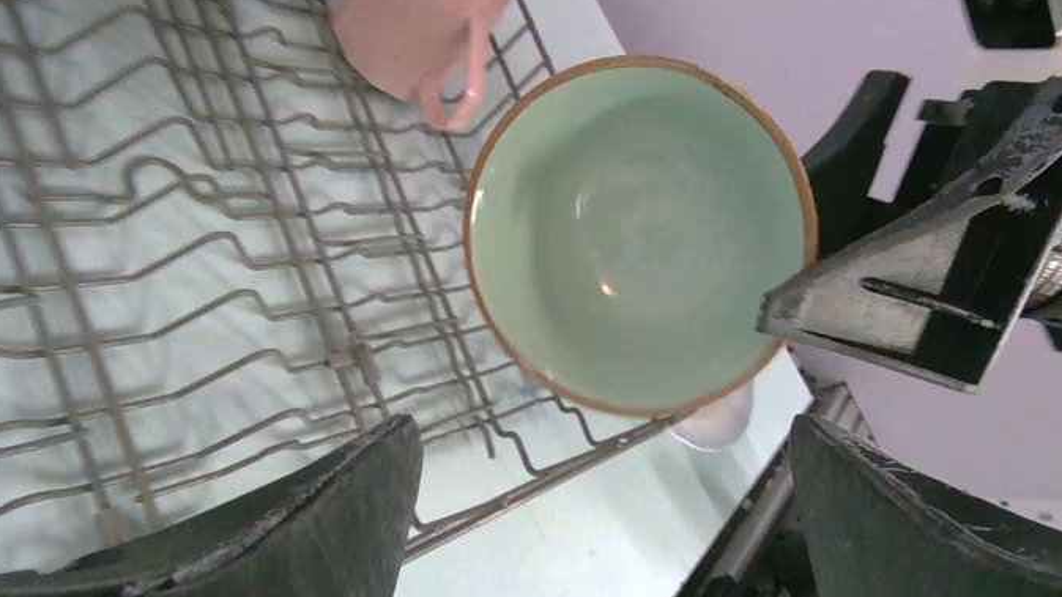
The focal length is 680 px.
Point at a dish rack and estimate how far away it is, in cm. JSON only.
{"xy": [207, 296], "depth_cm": 32.7}
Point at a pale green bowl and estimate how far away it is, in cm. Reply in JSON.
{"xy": [643, 222], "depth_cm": 24.7}
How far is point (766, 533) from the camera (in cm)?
58.1
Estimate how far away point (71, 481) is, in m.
0.264
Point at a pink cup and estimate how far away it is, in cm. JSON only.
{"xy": [419, 13], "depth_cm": 40.5}
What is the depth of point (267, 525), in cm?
8.5
